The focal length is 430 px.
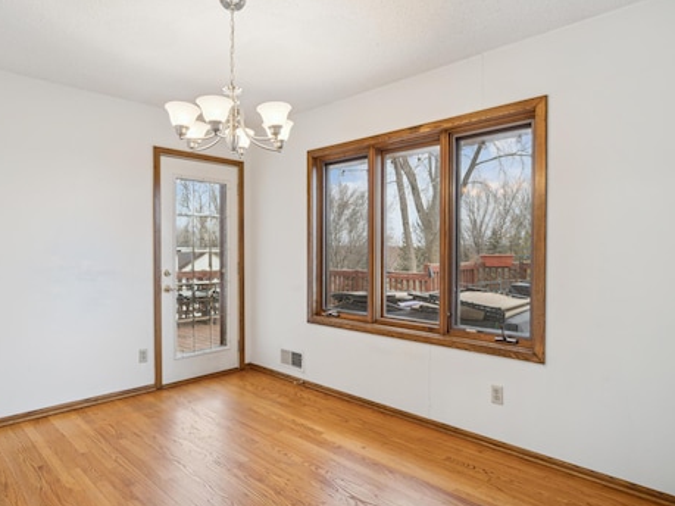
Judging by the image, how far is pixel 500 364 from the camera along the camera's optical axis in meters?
2.90

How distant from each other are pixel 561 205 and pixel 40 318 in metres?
3.78

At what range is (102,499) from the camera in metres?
2.18

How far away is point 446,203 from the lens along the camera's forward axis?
3.19 meters

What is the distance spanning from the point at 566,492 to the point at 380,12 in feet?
9.23

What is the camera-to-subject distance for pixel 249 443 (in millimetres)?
2861

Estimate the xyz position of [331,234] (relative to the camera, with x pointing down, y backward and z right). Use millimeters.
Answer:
(-182, -4110, -69)

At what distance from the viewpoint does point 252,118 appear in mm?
4214

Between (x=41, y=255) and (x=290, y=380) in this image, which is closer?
(x=41, y=255)

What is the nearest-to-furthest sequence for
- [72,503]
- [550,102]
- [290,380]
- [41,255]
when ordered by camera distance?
1. [72,503]
2. [550,102]
3. [41,255]
4. [290,380]

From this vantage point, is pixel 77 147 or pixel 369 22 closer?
pixel 369 22

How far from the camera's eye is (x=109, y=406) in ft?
11.3

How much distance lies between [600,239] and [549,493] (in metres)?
1.42

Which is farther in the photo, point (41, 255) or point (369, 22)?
point (41, 255)

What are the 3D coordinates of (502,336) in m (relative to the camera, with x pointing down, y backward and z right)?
(0.56, -3.00, 1.11)

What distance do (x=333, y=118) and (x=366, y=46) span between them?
1162 mm

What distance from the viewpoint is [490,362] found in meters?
2.94

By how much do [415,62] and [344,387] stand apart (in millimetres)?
2709

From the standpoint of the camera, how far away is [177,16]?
2314mm

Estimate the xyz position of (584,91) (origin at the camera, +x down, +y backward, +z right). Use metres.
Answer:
(-0.95, -2.56, 1.44)

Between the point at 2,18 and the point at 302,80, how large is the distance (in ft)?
6.36

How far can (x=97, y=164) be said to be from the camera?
3483mm

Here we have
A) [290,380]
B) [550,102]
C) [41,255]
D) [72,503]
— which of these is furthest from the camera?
[290,380]
